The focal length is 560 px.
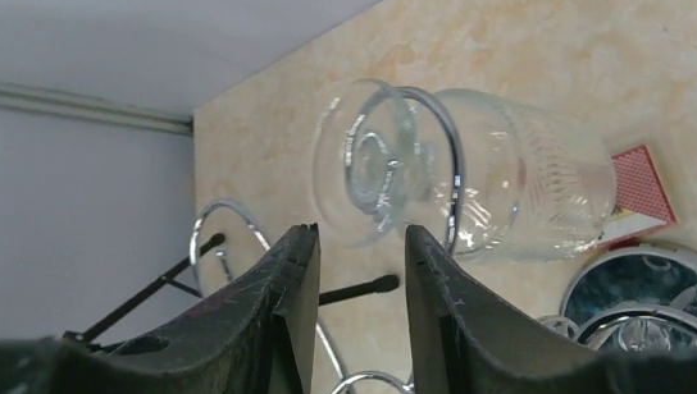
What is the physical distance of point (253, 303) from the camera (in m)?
0.092

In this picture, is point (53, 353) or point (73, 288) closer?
point (53, 353)

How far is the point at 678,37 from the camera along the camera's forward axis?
0.419 meters

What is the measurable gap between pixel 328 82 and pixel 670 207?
438mm

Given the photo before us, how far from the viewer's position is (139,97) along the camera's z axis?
887 mm

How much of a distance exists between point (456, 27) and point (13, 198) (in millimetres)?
647

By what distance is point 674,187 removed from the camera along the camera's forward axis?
41.7 centimetres

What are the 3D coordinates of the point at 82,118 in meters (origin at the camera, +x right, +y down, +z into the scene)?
(-0.412, -0.123, 0.869)

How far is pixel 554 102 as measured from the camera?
1.609 ft

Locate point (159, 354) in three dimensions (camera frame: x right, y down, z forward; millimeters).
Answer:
(-22, 19, 68)

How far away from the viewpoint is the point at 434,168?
6.51 inches

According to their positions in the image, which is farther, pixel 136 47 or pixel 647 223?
pixel 136 47

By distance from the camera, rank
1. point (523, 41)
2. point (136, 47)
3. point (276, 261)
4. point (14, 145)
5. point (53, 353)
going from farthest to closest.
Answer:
point (14, 145)
point (136, 47)
point (523, 41)
point (276, 261)
point (53, 353)

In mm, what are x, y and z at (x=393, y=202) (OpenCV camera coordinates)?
(14, 2, 175)

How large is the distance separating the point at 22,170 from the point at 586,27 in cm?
75.9

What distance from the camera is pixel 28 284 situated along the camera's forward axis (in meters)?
0.784

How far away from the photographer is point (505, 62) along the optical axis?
529 mm

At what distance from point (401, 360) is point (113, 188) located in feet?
1.805

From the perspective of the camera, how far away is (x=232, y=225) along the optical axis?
84.6 centimetres

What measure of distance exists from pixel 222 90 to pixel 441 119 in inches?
30.31

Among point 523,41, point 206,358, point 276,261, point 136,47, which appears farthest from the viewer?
point 136,47

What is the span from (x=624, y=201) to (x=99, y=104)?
771 mm

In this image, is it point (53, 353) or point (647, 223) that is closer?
point (53, 353)
